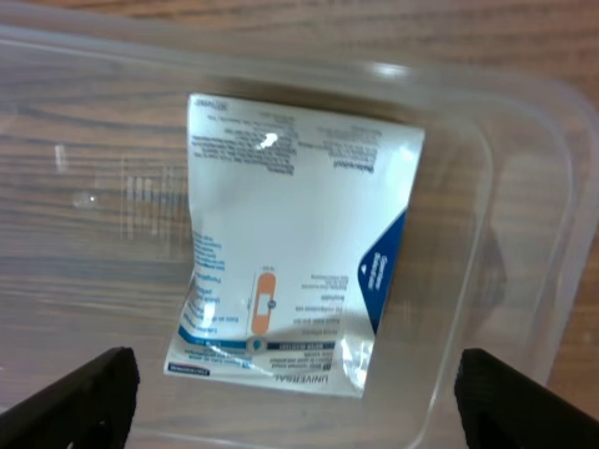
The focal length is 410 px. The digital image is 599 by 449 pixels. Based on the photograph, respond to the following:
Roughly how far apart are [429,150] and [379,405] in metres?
0.134

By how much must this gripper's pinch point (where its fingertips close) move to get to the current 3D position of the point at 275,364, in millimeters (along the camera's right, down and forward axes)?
(-7, 18, 57)

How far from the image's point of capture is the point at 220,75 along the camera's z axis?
17.2 centimetres

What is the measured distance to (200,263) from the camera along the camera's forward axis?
14.4cm

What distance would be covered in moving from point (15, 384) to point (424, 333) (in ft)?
0.731

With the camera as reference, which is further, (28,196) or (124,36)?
(28,196)

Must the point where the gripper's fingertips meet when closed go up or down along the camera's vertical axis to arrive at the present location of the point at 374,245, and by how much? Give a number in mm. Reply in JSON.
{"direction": "up", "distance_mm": 27}

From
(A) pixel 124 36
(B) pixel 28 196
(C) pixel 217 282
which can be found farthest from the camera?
(B) pixel 28 196

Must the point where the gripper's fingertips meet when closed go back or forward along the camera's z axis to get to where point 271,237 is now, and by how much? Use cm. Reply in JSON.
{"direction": "forward", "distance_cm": 4.5}

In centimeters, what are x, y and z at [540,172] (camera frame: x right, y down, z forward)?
(10.6, -2.3, 17.8)

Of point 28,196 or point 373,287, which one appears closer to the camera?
point 373,287

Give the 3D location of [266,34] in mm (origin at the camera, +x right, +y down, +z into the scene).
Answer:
(-14, -79, 167)

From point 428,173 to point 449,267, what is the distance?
0.046m

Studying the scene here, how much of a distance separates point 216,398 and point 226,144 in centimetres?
14.8

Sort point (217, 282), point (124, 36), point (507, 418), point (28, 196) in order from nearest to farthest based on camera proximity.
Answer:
point (507, 418), point (217, 282), point (124, 36), point (28, 196)

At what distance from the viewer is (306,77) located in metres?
0.171

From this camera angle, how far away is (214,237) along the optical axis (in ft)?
0.461

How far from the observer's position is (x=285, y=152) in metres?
0.133

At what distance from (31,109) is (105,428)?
0.157 m

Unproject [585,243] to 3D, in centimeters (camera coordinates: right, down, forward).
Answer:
(13.0, 0.9, 18.6)

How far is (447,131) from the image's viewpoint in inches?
6.88

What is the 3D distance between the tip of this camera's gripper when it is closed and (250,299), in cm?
5.3

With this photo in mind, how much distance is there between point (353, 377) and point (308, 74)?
0.410 ft

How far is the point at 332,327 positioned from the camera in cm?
15.1

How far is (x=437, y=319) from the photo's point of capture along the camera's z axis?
0.653 ft

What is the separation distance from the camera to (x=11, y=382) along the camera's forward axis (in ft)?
0.718
